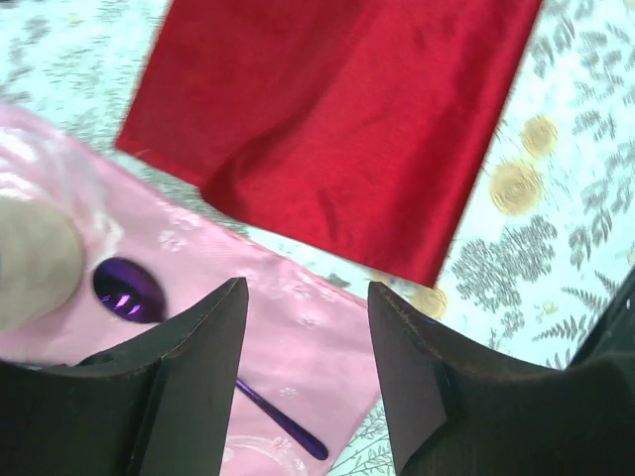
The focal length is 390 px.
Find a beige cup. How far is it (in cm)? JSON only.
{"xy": [30, 263], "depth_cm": 21.8}
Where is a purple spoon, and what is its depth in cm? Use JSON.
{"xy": [129, 288], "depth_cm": 26.1}
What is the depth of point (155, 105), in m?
0.276
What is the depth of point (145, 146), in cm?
27.6
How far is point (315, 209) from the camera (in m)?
0.280
